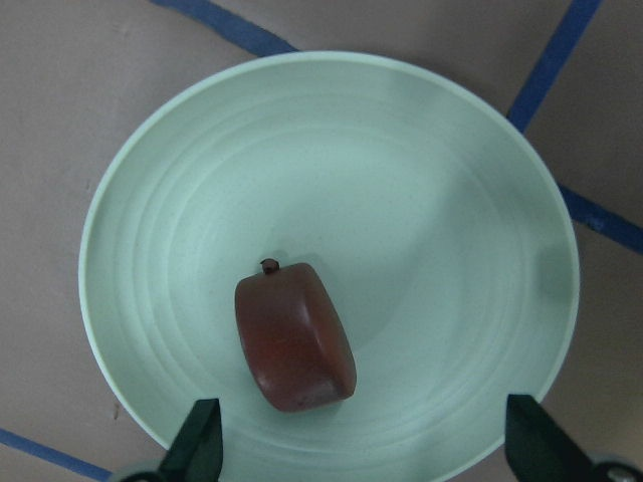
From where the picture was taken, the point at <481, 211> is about 191 millimetres away.
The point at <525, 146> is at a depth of 162 millimetres.
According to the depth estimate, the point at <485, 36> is 177 millimetres from the camera.
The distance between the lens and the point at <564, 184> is 195 millimetres.
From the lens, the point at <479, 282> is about 203 millimetres away.
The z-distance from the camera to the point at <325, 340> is 174 millimetres.
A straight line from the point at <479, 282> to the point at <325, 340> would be 76 millimetres long.
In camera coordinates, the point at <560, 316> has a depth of 187 millimetres.
